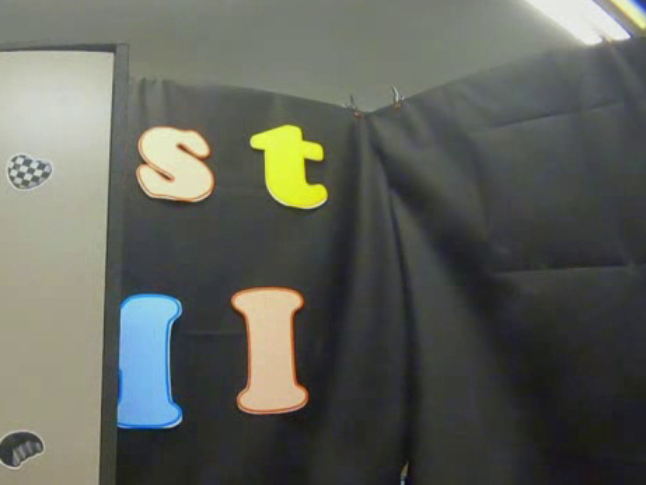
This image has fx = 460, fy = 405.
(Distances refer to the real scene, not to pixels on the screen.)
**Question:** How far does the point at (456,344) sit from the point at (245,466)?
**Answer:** 0.550 m

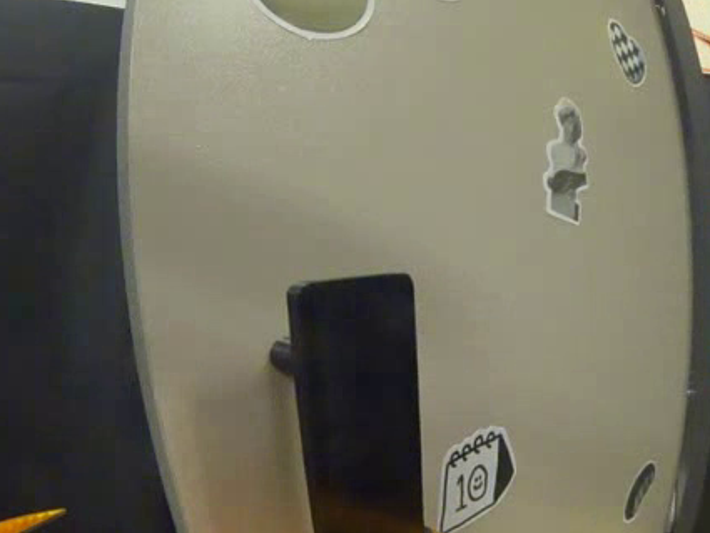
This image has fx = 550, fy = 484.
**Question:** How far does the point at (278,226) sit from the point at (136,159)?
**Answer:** 0.044 m

